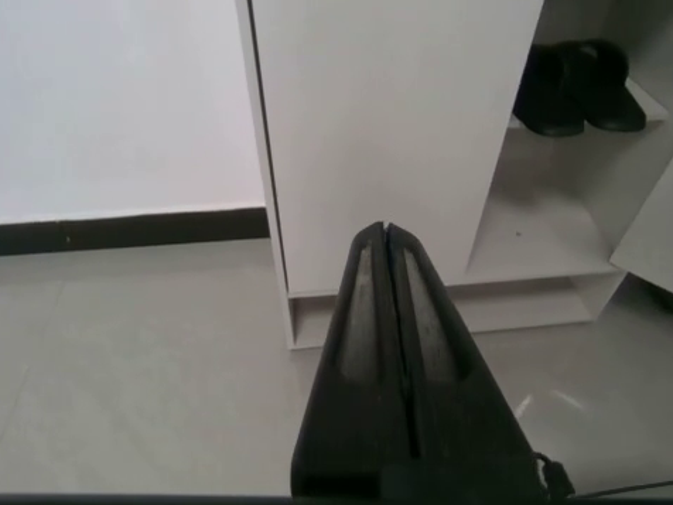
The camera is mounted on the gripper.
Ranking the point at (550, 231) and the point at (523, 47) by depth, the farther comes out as the point at (550, 231).
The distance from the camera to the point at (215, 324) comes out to 67.1 centimeters.
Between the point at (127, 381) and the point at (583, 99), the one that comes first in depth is the point at (583, 99).
